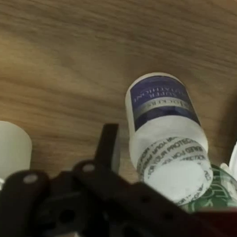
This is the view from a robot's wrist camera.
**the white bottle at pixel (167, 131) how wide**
0.044 meters

